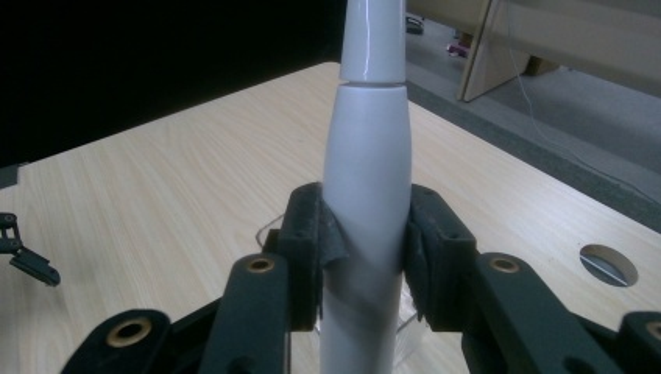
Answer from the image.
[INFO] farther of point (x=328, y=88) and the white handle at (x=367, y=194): Point (x=328, y=88)
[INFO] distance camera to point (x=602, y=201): 119.5 cm
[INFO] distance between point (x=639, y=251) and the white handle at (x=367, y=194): 40.8 cm
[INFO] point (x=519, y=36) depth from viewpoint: 135.0 cm
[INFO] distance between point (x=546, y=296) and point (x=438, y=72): 201.5 cm
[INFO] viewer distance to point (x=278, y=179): 42.8 cm
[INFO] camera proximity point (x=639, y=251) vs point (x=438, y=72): Point (x=639, y=251)
